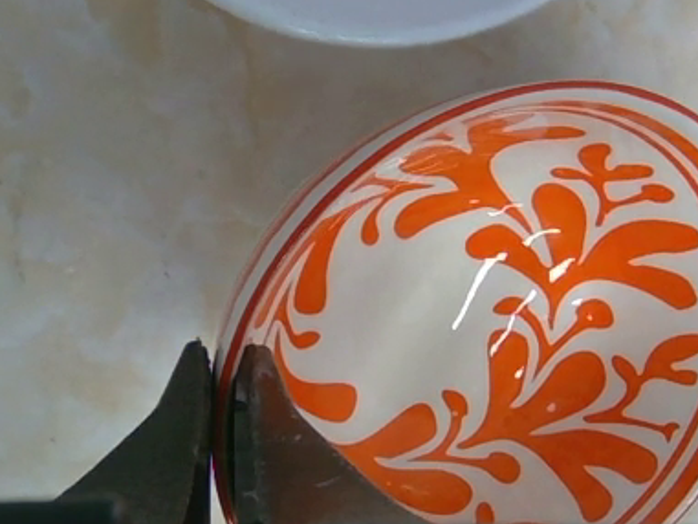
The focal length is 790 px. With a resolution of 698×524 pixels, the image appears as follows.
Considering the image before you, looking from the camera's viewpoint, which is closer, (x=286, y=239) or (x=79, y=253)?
(x=286, y=239)

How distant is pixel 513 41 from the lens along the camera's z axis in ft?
0.620

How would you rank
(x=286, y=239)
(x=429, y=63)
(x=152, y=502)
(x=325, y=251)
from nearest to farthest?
1. (x=152, y=502)
2. (x=286, y=239)
3. (x=325, y=251)
4. (x=429, y=63)

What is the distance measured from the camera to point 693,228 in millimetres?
171

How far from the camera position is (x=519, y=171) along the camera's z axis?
17.3 cm

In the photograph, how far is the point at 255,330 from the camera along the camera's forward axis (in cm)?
13.9

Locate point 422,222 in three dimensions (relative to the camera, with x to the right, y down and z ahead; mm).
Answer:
(15, -8, 175)

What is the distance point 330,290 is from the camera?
0.170 meters

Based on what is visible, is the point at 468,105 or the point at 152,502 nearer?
the point at 152,502

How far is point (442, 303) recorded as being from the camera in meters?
0.184

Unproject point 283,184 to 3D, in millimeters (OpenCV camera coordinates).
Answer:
(-16, -18, 185)

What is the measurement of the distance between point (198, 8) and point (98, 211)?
0.050 m

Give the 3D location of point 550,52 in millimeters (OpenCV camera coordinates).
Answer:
(46, -49, 193)

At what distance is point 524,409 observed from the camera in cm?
18.9

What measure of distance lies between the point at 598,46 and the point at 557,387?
0.263 ft

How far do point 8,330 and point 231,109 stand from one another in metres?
0.073

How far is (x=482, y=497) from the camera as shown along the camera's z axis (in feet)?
0.593

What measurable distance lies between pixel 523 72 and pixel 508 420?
8.1cm

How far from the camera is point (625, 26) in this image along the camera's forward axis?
197mm

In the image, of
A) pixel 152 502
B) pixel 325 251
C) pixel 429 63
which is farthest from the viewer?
pixel 429 63

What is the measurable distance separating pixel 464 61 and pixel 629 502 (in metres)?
0.103

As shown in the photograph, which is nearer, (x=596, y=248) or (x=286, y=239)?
(x=286, y=239)

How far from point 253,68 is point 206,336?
0.065 m
